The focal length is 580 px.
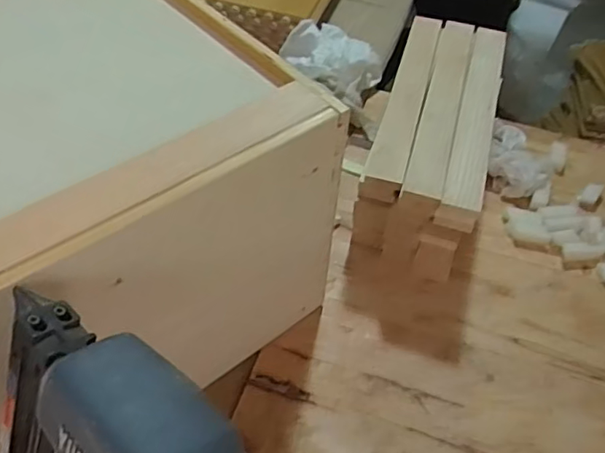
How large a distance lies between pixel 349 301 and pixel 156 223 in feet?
1.059

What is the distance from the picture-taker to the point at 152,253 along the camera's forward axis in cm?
40.3

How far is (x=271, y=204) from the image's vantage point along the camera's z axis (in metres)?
0.465

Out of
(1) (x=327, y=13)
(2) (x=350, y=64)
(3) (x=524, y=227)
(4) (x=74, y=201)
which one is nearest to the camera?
(4) (x=74, y=201)

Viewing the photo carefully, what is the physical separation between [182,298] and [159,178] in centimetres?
11.2

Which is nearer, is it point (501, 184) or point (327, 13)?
point (501, 184)

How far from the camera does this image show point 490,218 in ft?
2.454

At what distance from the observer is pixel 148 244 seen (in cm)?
39.5

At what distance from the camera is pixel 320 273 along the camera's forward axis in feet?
1.965

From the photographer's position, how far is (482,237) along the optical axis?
2.408 ft

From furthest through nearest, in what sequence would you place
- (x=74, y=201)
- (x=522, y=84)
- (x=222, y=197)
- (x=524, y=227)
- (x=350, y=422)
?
1. (x=522, y=84)
2. (x=524, y=227)
3. (x=350, y=422)
4. (x=222, y=197)
5. (x=74, y=201)

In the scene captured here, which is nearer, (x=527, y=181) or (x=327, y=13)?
(x=527, y=181)

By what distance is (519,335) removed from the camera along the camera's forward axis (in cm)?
63.8

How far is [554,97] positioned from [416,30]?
53.74 inches

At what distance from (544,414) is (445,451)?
11.3 cm

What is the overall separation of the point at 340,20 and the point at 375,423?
2.481ft

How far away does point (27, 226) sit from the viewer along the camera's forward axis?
360 millimetres

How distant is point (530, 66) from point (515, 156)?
79.0 centimetres

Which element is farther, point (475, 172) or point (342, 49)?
point (342, 49)

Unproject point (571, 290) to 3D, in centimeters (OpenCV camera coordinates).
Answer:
(31.5, 7.5, 67.8)

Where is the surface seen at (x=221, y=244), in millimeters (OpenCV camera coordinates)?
(-63, 14, 455)

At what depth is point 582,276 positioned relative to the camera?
0.691 meters

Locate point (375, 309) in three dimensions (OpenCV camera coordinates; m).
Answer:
(0.082, 0.093, 0.653)
